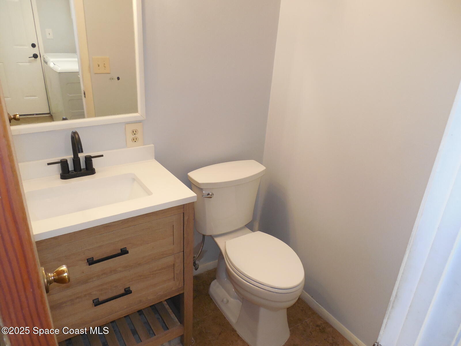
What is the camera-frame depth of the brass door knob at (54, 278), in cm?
80.9
